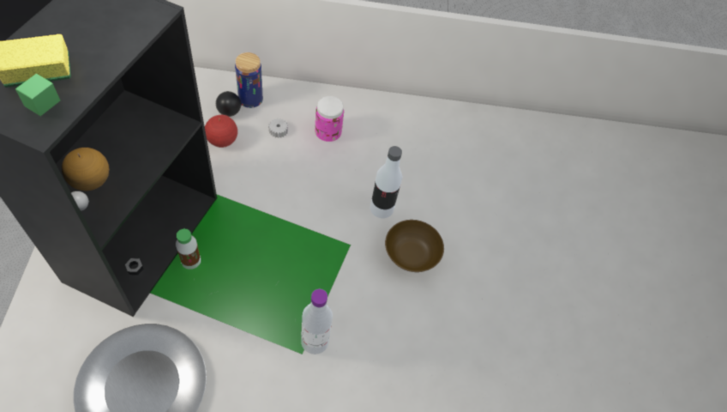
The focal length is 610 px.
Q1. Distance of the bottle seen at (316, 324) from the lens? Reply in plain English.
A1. The distance between the lens and the bottle seen at (316, 324) is 1.18 m.

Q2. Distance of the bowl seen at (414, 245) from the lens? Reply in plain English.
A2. Seen from the camera, the bowl seen at (414, 245) lies at a depth of 1.48 m.

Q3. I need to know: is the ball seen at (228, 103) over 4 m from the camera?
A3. nope

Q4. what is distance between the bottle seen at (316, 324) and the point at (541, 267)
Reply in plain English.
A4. The bottle seen at (316, 324) and the point at (541, 267) are 0.61 m apart.

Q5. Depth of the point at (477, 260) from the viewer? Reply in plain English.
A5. Seen from the camera, the point at (477, 260) lies at a depth of 1.48 m.

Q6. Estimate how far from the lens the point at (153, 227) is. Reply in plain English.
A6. The point at (153, 227) has a depth from the camera of 1.43 m.

